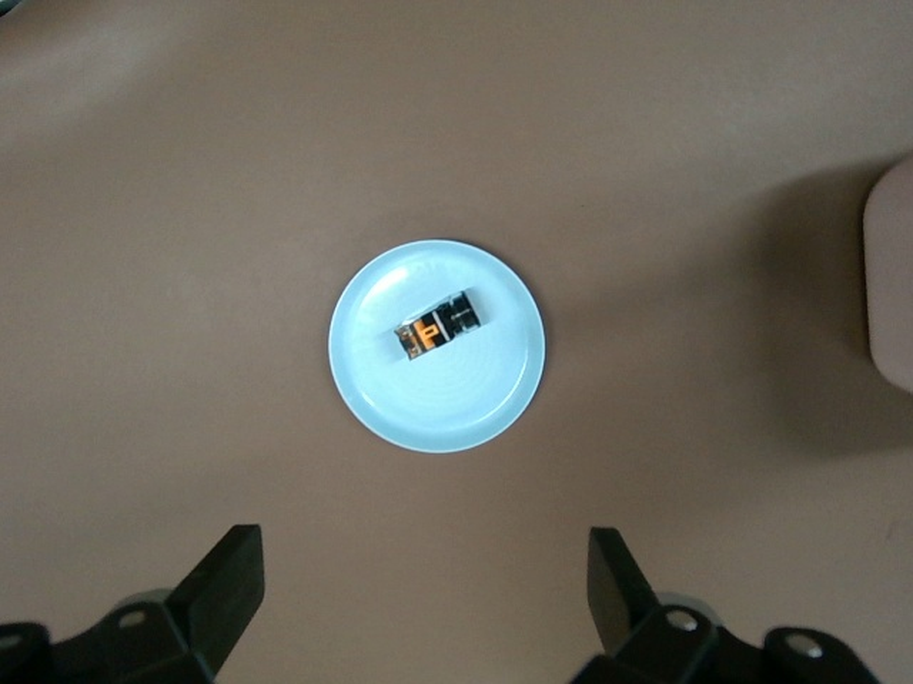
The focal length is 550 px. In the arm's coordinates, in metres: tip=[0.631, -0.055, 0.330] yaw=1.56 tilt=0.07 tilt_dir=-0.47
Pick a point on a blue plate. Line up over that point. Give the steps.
Blue plate: at (448, 399)
Where the gripper would land: (461, 363)
Error right in the picture ≈ -0.012 m
Error up in the picture ≈ -0.032 m
Picture right, in the arm's axes = (cos(yaw), sin(yaw)) = (cos(1.56), sin(1.56)) = (0.011, 1.000)
Picture up, in the arm's axes = (-sin(yaw), cos(yaw)) = (-1.000, 0.011)
Move = error right × picture right + error up × picture up = -0.012 × (0.011, 1.000) + (-0.032) × (-1.000, 0.011) = (0.032, -0.012) m
Target = tip + move = (0.631, -0.055) + (0.032, -0.012) = (0.663, -0.067) m
Distance to move = √(0.032² + (-0.012)²) = 0.034 m
Lined up to begin with (within 0.02 m)? 0.034 ≥ 0.02, so no
